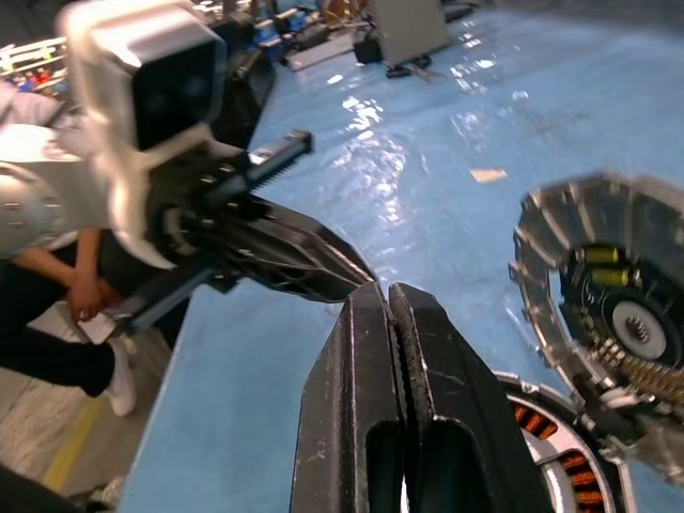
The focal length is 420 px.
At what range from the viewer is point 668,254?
0.101m

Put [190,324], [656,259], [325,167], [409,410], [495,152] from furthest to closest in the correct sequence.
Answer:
1. [325,167]
2. [495,152]
3. [190,324]
4. [656,259]
5. [409,410]

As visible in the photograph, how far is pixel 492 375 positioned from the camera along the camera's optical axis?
0.069 meters

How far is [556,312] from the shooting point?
0.485ft

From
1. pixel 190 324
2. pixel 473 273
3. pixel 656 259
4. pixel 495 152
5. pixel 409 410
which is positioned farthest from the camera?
pixel 495 152

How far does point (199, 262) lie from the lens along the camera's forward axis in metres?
0.170

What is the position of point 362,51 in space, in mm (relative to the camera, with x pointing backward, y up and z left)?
(-834, 418, -51)

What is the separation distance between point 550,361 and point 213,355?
21.9cm

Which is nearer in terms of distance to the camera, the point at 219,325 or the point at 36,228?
the point at 36,228

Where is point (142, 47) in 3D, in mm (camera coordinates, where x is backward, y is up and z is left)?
(-126, 65, 59)

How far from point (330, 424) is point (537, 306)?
113 mm

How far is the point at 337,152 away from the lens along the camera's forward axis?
52.3 centimetres

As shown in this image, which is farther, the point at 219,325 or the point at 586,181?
the point at 219,325

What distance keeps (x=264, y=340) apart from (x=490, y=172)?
240 millimetres

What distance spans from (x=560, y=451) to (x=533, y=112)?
1.270 ft

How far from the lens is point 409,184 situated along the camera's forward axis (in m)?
0.401

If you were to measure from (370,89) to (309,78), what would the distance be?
28.3 centimetres

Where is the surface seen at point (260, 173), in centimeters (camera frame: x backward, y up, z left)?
(-19.4, 4.0, 3.5)

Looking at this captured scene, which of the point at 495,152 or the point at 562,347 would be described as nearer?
the point at 562,347

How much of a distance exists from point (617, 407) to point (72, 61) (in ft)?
0.667

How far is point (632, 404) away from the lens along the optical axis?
13.0 cm

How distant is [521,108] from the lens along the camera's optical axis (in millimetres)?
456

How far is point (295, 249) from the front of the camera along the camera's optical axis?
16.1cm
